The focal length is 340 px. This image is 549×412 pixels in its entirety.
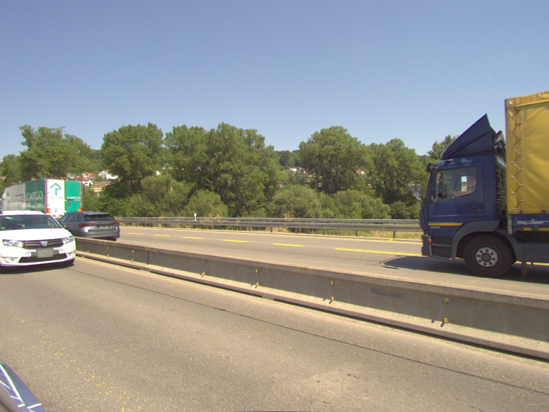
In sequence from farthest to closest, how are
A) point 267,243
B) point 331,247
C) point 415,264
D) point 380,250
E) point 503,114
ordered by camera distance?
point 267,243, point 331,247, point 380,250, point 415,264, point 503,114

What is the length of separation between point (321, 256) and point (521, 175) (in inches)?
210

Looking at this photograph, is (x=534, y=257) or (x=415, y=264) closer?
(x=534, y=257)

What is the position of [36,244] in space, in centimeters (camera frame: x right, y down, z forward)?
(-663, 105, 961)

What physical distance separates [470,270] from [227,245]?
8624mm

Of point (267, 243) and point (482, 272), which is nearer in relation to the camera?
point (482, 272)

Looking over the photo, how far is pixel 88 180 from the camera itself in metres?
27.9

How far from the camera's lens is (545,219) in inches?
252

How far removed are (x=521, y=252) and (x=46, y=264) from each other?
1129cm

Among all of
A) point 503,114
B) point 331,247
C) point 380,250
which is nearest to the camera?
point 503,114

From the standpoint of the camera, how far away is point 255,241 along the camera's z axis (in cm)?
1527

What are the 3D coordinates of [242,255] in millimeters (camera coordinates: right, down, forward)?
(-989, 1464, 10516)

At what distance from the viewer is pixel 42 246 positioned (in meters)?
9.85

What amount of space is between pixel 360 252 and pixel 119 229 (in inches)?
385

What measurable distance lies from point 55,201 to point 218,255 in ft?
72.2

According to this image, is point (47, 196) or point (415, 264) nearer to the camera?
point (415, 264)

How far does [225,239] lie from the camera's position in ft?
54.7

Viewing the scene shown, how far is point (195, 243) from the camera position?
1462 centimetres

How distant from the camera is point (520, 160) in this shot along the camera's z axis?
6613 millimetres

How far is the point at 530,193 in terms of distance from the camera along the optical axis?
7.94 meters

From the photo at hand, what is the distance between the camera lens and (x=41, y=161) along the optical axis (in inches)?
3144

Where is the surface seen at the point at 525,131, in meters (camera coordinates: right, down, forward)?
(5.76, -1.66, 7.79)

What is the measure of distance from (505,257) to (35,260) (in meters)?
12.1
